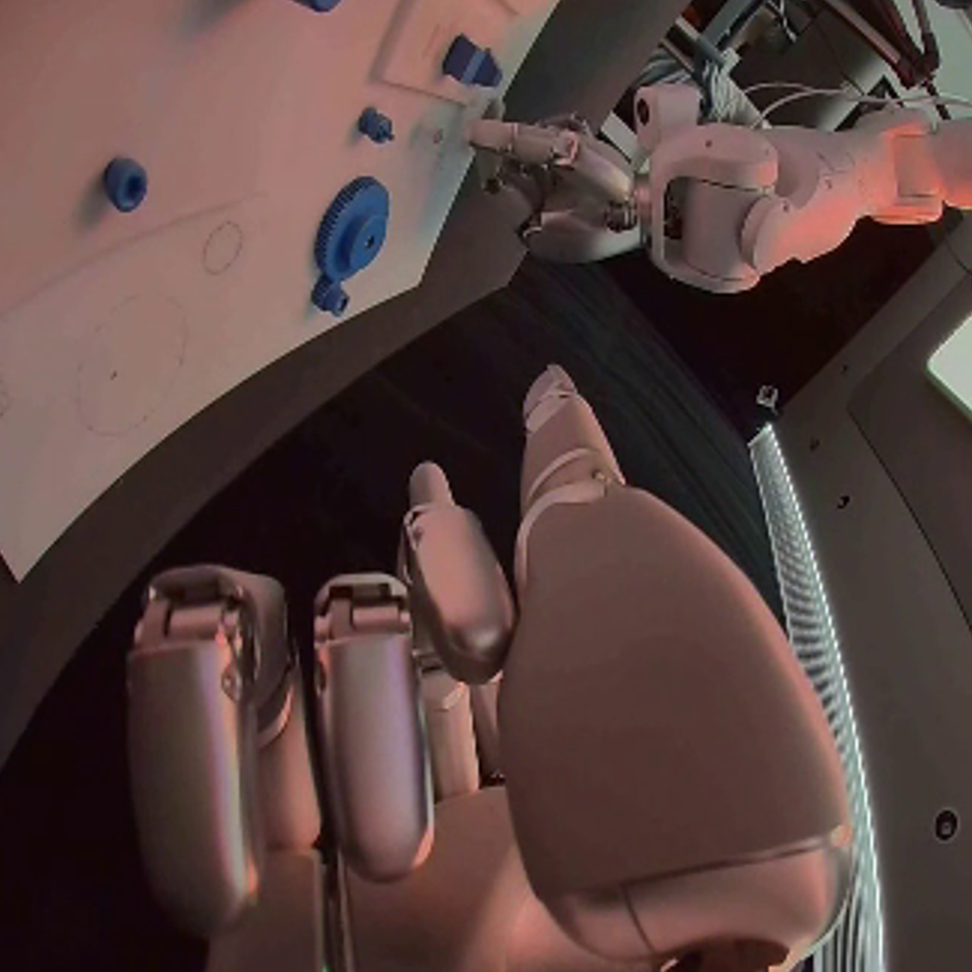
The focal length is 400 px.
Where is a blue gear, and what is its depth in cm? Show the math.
Location: (351, 234)
Opposite edges: (318, 302), (379, 179)
Apparent size = √((379 − 318)² + (302 − 179)²) = 137 px
Real size ≈ 7.8 cm
Depth = focal length × real size / apparent size = 400 × 7.8 / 137 = 22.8 cm
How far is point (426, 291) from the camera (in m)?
0.43
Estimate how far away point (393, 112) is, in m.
0.18
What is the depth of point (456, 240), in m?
0.41
